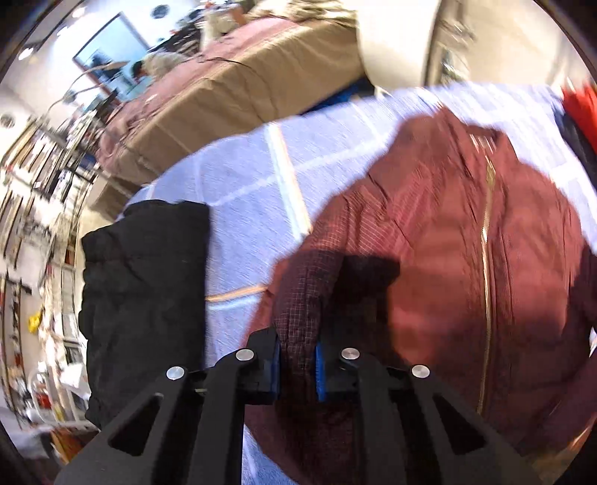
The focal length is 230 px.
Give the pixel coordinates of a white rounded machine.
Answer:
(395, 41)

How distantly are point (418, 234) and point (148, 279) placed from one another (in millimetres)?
344

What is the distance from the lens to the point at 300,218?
0.969ft

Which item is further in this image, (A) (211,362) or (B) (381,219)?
(A) (211,362)

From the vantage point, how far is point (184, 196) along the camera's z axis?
14.46 inches

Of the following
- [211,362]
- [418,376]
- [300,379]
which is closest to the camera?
[418,376]

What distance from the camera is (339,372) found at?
7.2 centimetres

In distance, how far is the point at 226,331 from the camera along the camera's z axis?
27.3 centimetres

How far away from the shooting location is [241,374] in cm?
6.9

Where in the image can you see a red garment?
(580, 108)

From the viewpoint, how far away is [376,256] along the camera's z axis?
18.0cm

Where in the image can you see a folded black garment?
(141, 306)

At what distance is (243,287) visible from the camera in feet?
0.937

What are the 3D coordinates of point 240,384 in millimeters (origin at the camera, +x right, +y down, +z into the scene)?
(-19, 47, 65)

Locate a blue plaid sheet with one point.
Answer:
(253, 209)

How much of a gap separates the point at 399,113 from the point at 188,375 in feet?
1.387

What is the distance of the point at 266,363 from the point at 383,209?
161mm

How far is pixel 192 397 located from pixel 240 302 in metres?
0.225

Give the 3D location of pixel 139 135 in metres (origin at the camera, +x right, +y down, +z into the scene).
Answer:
(-0.626, -0.439, 0.656)

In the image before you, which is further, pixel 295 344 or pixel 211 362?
pixel 211 362

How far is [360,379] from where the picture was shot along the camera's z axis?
0.205 ft
